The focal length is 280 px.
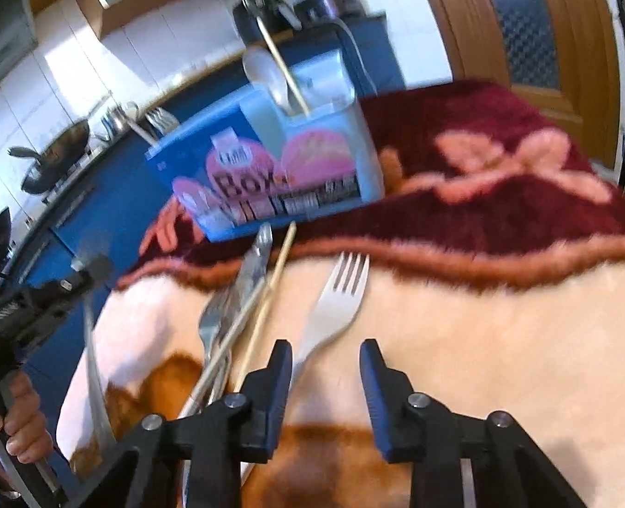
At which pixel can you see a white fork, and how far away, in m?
(331,306), 0.158 m

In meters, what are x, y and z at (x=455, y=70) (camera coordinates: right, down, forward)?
(0.687, -0.922, 1.047)

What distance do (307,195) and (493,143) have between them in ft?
0.581

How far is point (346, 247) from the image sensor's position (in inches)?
7.35

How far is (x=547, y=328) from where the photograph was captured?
0.093m

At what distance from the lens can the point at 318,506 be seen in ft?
0.274

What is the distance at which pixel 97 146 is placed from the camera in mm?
851

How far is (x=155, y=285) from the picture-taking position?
10.92 inches

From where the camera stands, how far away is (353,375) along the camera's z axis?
0.408ft

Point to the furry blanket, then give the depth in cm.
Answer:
(506, 324), 10.5 cm

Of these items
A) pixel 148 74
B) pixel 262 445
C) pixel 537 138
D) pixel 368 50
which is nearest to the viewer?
pixel 262 445

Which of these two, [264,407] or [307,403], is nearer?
[264,407]

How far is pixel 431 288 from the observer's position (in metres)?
0.138

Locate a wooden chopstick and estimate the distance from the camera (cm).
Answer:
(282, 66), 20.6 cm

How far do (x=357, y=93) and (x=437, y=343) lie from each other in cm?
124.3

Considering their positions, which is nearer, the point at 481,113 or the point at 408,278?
the point at 408,278

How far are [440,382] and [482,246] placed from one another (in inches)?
3.22

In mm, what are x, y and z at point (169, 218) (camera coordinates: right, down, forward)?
(-225, -59, 406)

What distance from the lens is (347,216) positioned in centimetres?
21.3

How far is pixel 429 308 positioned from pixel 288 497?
0.114 meters
